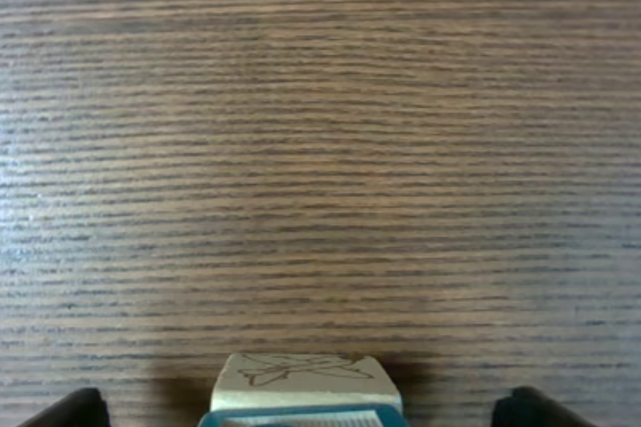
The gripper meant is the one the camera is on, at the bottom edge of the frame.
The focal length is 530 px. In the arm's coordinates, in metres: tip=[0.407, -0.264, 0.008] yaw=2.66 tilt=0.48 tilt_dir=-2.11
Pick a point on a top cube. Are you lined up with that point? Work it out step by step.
Top cube: pixel (268, 381)
Spot straight below the gripper: (303, 390)
Error right in the picture ≈ -0.006 m
Error up in the picture ≈ 0.008 m
Picture right, in the arm's axes = (cos(yaw), sin(yaw)) = (cos(2.66), sin(2.66)) = (-0.886, 0.463)
Picture up, in the arm's axes = (-sin(yaw), cos(yaw)) = (-0.463, -0.886)
Move = error right * picture right + error up * picture up = -0.006 * (-0.886, 0.463) + 0.008 * (-0.463, -0.886) = (0.002, -0.010) m
Target = tip + move = (0.407, -0.264) + (0.002, -0.010) = (0.409, -0.274) m
Distance to move = sqrt(0.002^2 + (-0.010)^2) = 0.010 m
Lined up (within 0.02 m)? 0.010 < 0.02, so yes
